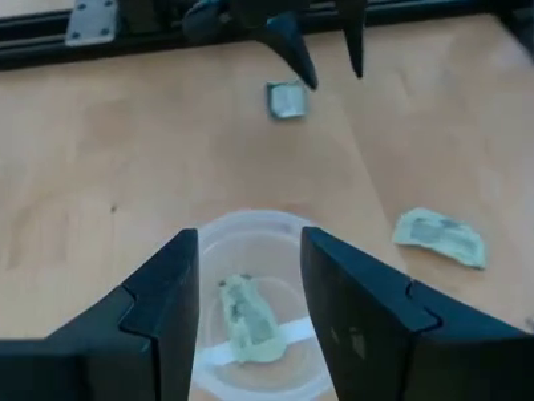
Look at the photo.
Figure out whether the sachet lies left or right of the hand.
right
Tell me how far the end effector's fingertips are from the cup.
149mm
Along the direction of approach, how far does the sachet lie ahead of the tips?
113mm
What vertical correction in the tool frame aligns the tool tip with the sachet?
down 116mm
